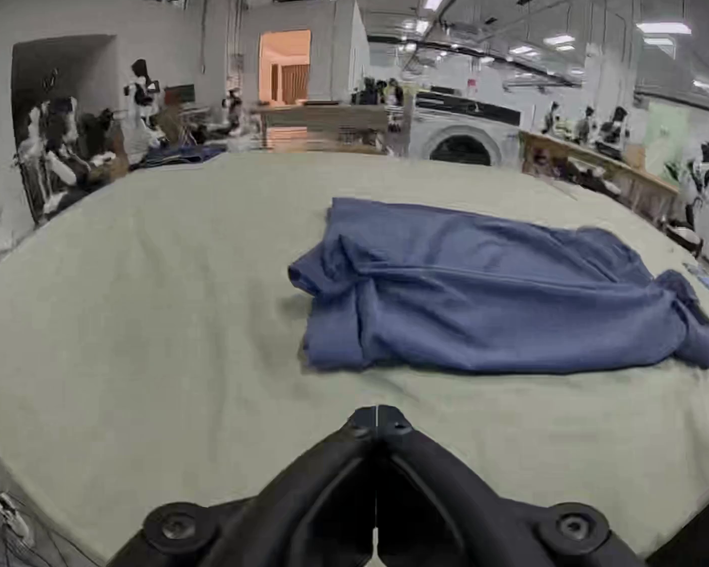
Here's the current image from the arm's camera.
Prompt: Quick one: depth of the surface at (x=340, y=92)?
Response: The surface at (x=340, y=92) sits about 5.142 meters away.

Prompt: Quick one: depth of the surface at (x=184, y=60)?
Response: The surface at (x=184, y=60) sits about 3.695 meters away.

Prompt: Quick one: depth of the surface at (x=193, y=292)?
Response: The surface at (x=193, y=292) sits about 0.277 meters away.

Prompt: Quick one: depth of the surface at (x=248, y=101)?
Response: The surface at (x=248, y=101) sits about 5.185 meters away.

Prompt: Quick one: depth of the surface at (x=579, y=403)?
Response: The surface at (x=579, y=403) sits about 0.174 meters away.

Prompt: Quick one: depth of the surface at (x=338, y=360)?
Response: The surface at (x=338, y=360) sits about 0.215 meters away.

